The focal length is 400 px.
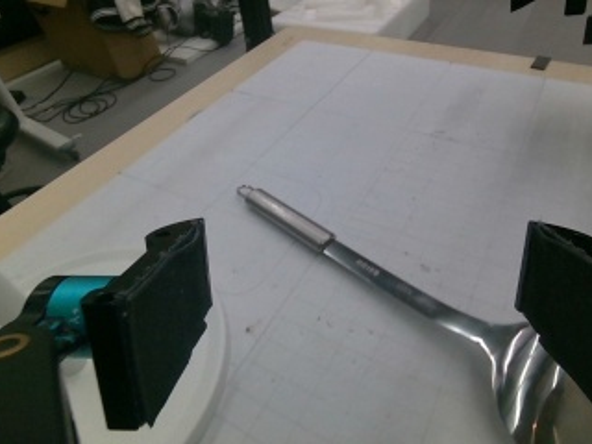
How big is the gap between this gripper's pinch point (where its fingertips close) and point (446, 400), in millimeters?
183

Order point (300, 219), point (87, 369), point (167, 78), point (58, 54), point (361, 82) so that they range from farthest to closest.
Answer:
point (58, 54) → point (167, 78) → point (361, 82) → point (300, 219) → point (87, 369)

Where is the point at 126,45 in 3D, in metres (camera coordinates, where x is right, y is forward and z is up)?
(-0.843, 2.047, 0.885)

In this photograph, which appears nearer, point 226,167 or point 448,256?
point 448,256

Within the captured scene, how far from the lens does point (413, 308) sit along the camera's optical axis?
0.934ft

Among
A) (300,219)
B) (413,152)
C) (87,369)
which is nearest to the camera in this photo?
(87,369)

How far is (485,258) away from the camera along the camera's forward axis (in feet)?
1.04

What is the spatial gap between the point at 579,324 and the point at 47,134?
195.9 centimetres

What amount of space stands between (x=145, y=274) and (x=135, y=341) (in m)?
0.01

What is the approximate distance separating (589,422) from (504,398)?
1.77 inches

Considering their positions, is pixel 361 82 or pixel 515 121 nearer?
pixel 515 121

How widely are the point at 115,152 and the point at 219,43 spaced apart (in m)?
2.09

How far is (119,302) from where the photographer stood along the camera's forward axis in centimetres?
6.4

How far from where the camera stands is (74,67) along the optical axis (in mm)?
2282

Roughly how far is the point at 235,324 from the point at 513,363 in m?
0.19

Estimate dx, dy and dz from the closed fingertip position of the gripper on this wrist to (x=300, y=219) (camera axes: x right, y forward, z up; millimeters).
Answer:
(-13, 239, 9)

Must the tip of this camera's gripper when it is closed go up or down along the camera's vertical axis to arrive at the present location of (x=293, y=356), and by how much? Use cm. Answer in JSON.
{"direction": "down", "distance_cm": 8.6}

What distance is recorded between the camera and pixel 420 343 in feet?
0.89

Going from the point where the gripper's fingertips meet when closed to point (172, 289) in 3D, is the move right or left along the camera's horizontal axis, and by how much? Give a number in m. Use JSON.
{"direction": "left", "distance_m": 0.042}

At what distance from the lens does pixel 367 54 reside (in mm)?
617

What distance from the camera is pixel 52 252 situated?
37.3cm

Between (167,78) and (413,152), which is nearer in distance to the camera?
(413,152)

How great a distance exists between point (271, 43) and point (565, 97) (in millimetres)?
486

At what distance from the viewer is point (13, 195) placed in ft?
4.26

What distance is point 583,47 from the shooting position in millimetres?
1938

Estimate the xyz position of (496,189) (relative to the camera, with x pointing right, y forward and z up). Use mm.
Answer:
(192, 370, 31)

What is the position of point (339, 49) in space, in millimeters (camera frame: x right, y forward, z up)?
(71, 642, 280)
